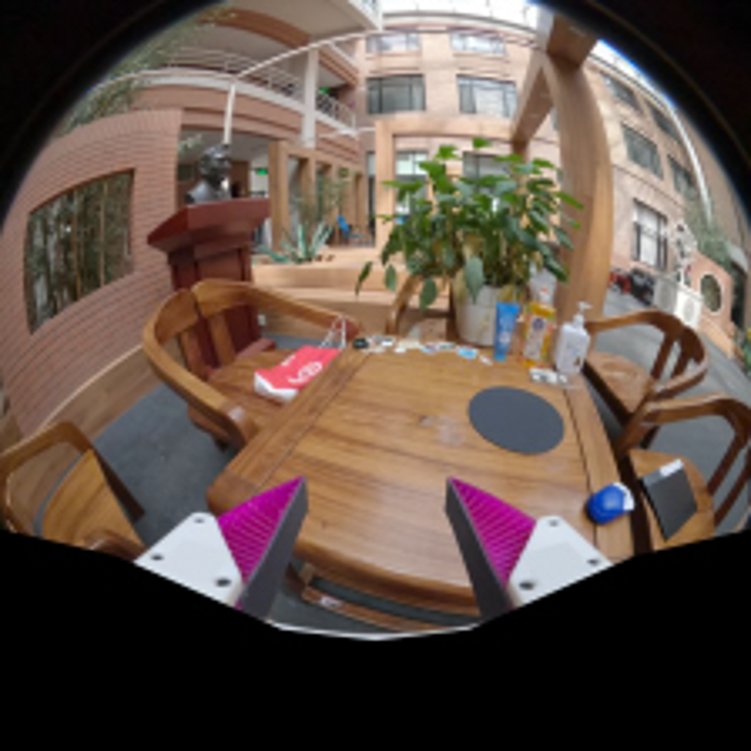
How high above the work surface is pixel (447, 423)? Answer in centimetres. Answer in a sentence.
Pixel (447, 423) is 0.0 cm above the work surface.
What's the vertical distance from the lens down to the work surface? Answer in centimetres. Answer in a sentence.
The lens's height over the work surface is 35.3 cm.
